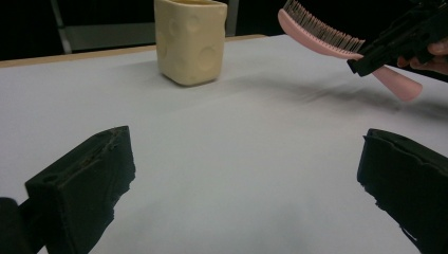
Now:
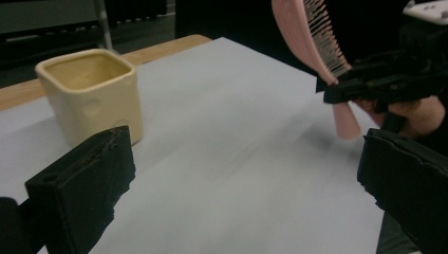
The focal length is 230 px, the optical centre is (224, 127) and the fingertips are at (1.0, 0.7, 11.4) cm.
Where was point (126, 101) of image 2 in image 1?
[216, 29]
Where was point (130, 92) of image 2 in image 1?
[220, 22]
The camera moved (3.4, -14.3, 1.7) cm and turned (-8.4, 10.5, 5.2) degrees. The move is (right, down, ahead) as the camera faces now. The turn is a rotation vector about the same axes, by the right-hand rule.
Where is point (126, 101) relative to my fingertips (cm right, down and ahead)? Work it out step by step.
Same point in image 1: (216, 29)
Lens distortion: small
Without the rotation = (216, 29) rotated by (8.4, -10.5, -5.2) degrees = (159, -14)
Parallax in y = -14 - 101 = -115 px
Pixels from centre = -14 - 127 = -141 px
Depth = (focal length * move down - pixels from centre * move ahead) / parallax = (230 * (-14.3) - (-141) * 1.7) / (-115) = (-3289 - (-239.7)) / (-115) = -3049.3 / (-115) = 26.5 cm
Right of the camera = (x - centre x) * depth / focal length = (126 - 224) * 26.5 / 230 = -11.3 cm
Down from the camera = (y - centre y) * depth / focal length = (101 - 127) * 26.5 / 230 = -3.0 cm
Offset = (right, down, depth) - fingertips = (-11.3, -3.0, 26.5) - (1.0, 0.7, 11.4) = (-12.3, -3.7, 15.1) cm
If I closed now, would that point be between the fingertips? no
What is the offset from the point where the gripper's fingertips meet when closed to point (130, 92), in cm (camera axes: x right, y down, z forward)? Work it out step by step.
Same point in image 1: (220, 22)
Lens distortion: small
Without the rotation = (220, 22) rotated by (8.4, -10.5, -5.2) degrees = (163, -23)
Parallax in y = -23 - 92 = -115 px
Pixels from centre = -23 - 127 = -150 px
Depth = (focal length * move down - pixels from centre * move ahead) / parallax = (230 * (-14.3) - (-150) * 1.7) / (-115) = (-3289 - (-255)) / (-115) = -3034 / (-115) = 26.4 cm
Right of the camera = (x - centre x) * depth / focal length = (130 - 224) * 26.4 / 230 = -10.8 cm
Down from the camera = (y - centre y) * depth / focal length = (92 - 127) * 26.4 / 230 = -4.0 cm
Offset = (right, down, depth) - fingertips = (-10.8, -4.0, 26.4) - (1.0, 0.7, 11.4) = (-11.8, -4.7, 15.0) cm
If I closed now, would that point be between the fingertips? no
